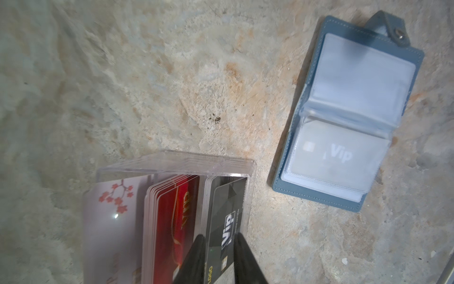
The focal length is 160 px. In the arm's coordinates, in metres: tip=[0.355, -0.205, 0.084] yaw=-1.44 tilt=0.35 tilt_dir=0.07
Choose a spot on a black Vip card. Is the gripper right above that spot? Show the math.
Black Vip card: pixel (229, 193)
Spot straight below the gripper: (216, 219)
Error right in the picture ≈ 0.011 m
Error up in the picture ≈ 0.014 m
Picture right, in the arm's axes = (cos(yaw), sin(yaw)) = (cos(-1.44), sin(-1.44)) = (0.130, -0.991)
Picture up, in the arm's axes = (-sin(yaw), cos(yaw)) = (0.991, 0.130)
Move = error right · picture right + error up · picture up = 0.011 · (0.130, -0.991) + 0.014 · (0.991, 0.130) = (0.015, -0.009) m
Goal = tip + move = (0.355, -0.205) + (0.015, -0.009) = (0.370, -0.214) m
Distance to move = √(0.015² + (-0.009)²) = 0.017 m
Lined up (within 0.02 m)? 0.017 < 0.02, so yes
